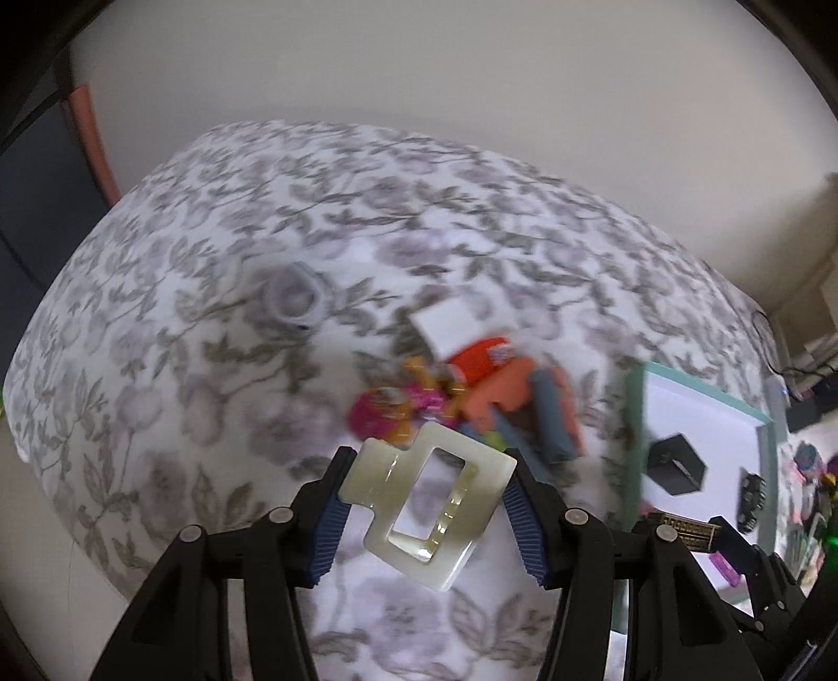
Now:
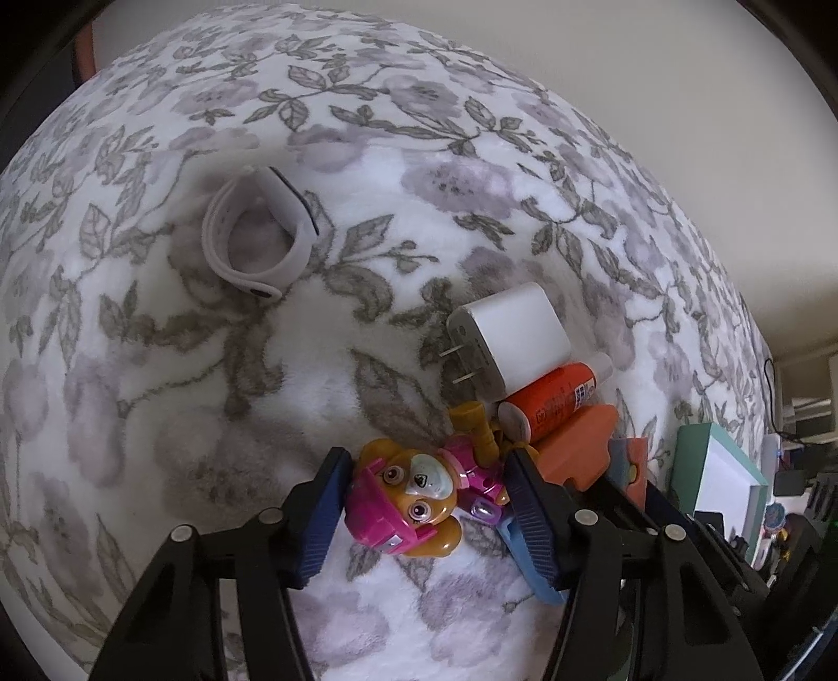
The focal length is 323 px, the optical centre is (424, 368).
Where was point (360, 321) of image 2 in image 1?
[359, 336]
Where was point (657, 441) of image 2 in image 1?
[601, 388]
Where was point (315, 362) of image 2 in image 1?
[336, 360]
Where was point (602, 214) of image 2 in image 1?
[522, 238]
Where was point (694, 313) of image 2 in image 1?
[634, 288]
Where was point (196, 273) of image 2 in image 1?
[263, 323]
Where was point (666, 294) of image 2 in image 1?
[595, 279]
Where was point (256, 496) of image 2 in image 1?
[306, 432]
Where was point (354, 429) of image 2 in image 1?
[360, 390]
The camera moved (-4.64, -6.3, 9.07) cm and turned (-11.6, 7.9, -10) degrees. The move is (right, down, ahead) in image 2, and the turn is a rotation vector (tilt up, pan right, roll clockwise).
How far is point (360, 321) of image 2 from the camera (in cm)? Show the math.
In image 1: (359, 336)
Lens distortion: small
Corrected for the turn = (359, 336) rotated by (11.6, -7.9, 10) degrees = (320, 249)
Shift in y = 249 − 321 = -72 px
Pixels from centre = 249 − 368 = -119 px
Depth = (focal length × move down − pixels from centre × move ahead) / shift = (323 × (-6.3) − (-119) × 9.07) / (-72) = (-2034.9 − (-1079.33)) / (-72) = -955.57 / (-72) = 13.3 cm
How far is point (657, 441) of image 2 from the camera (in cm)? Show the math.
In image 1: (601, 388)
Lens distortion: too large to triangulate
Depth by eye ≈ 17.8 cm
